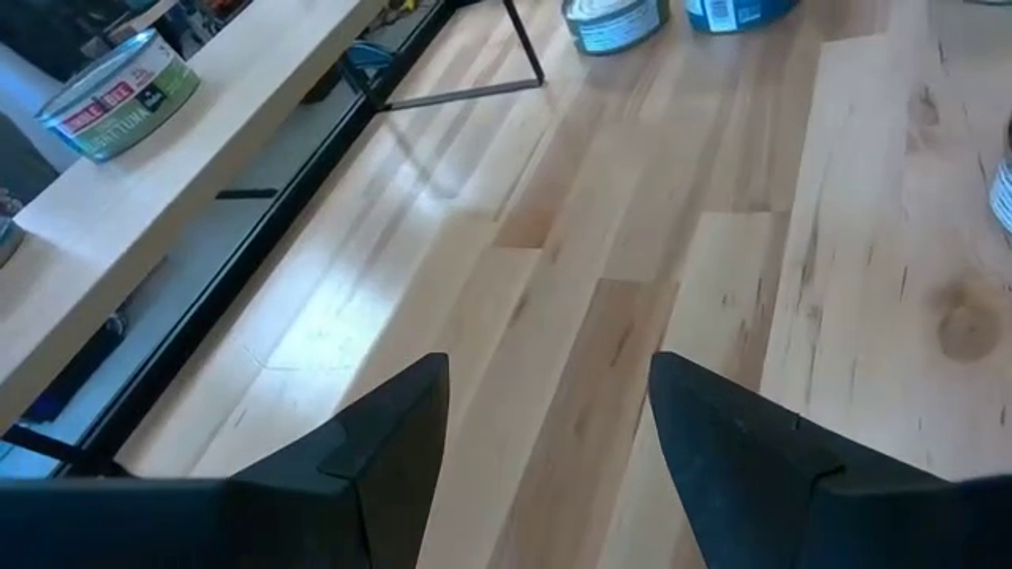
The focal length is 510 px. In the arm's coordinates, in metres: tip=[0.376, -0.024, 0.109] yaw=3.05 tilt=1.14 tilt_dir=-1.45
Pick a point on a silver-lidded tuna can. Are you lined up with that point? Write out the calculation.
Silver-lidded tuna can: pixel (132, 89)
Going straight down, the gripper lands at: (669, 539)
Gap right in the image ≈ -0.218 m
Gap up in the image ≈ 0.213 m
Image right, in the arm's axes = (cos(yaw), sin(yaw)) = (cos(3.05), sin(3.05)) = (-0.996, 0.091)
Image up, in the arm's axes = (-sin(yaw), cos(yaw)) = (-0.091, -0.996)
Move = gap right × image right + gap up × image up = -0.218 × (-0.996, 0.091) + 0.213 × (-0.091, -0.996) = (0.198, -0.232) m
New position = tip + move = (0.376, -0.024) + (0.198, -0.232) = (0.574, -0.256) m
Distance to move = √(0.198² + (-0.232)²) = 0.305 m
Lined up (within 0.02 m)? 0.305 ≥ 0.02, so no
